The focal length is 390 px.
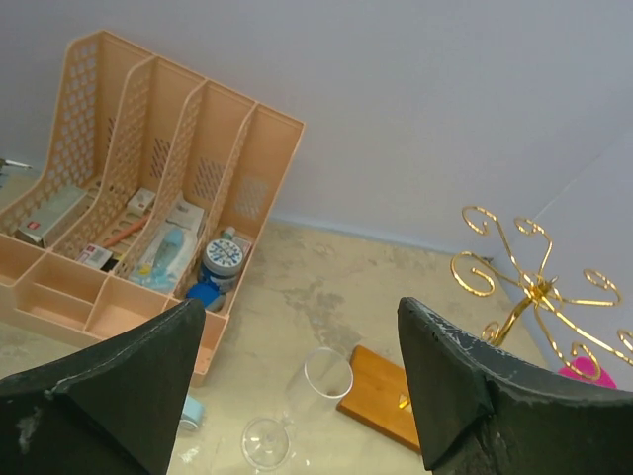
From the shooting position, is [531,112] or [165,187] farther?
[531,112]

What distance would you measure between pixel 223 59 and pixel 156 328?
1.973 ft

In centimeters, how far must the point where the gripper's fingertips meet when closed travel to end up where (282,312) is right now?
54.2

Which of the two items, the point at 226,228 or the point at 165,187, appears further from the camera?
the point at 226,228

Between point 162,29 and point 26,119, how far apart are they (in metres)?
0.284

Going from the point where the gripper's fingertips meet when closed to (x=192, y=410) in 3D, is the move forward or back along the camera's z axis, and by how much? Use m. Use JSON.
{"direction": "forward", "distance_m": 0.326}

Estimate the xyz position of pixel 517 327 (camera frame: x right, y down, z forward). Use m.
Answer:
(0.476, 0.209, 0.925)

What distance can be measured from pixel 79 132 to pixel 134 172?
10.4cm

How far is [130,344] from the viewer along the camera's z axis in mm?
95

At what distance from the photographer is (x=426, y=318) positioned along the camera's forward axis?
119 mm

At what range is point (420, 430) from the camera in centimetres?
11.6

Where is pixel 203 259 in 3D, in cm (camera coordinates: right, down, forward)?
(-18.7, 3.0, 60.8)

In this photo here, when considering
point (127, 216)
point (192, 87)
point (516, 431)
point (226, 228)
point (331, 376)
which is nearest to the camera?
point (516, 431)

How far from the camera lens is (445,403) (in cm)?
9.4

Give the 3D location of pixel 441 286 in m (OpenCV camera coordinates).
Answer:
(0.286, 0.108, 0.913)

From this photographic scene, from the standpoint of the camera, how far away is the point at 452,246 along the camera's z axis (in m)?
1.057

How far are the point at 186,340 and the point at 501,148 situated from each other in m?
0.865

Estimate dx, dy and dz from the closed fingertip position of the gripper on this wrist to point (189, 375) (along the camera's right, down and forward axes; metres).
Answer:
(-0.037, 0.021, -0.017)

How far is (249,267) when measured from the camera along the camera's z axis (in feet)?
2.352

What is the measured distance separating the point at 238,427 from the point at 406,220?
0.619 metres

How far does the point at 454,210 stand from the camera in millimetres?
950

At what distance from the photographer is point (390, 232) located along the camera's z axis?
0.969 meters

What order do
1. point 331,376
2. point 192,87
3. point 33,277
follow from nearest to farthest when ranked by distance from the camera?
1. point 331,376
2. point 33,277
3. point 192,87

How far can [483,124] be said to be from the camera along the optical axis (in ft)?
2.557

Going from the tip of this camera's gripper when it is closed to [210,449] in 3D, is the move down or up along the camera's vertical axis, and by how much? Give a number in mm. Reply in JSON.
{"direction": "down", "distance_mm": 240}

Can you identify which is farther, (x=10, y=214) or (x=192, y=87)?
(x=192, y=87)

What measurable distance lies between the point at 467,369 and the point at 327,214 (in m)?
0.814
